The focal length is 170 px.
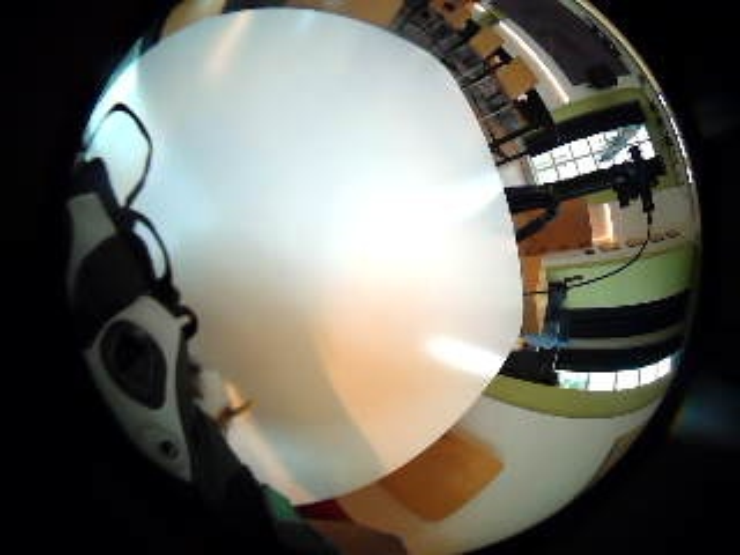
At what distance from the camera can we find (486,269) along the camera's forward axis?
0.21 meters

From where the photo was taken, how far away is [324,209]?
12.9 centimetres

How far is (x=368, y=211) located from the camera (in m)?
0.14

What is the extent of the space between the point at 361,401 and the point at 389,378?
32 millimetres

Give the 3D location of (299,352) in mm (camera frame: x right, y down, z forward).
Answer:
(-56, 63, 113)

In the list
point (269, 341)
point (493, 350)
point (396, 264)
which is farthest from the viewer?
point (493, 350)

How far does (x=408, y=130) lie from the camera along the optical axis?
17.5 cm

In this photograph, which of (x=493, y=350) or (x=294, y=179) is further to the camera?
(x=493, y=350)

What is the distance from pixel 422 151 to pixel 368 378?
24.7 cm

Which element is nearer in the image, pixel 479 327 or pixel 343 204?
pixel 343 204

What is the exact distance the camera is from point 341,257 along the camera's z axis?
13.3cm

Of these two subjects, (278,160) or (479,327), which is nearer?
(278,160)

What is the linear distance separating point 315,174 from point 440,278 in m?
0.15

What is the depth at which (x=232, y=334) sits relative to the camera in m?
0.10

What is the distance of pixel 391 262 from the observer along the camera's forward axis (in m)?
0.15

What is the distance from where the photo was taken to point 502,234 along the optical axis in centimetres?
25.4

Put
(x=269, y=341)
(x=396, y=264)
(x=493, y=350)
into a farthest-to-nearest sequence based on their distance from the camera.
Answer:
(x=493, y=350), (x=396, y=264), (x=269, y=341)

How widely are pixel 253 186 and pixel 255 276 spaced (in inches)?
2.66

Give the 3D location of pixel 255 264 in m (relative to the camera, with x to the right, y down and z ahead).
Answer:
(-0.083, -0.001, 0.106)

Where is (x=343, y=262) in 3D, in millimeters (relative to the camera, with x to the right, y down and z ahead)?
(-25, -3, 133)

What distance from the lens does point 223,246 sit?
3.82 inches

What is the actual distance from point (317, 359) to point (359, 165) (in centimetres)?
16.7
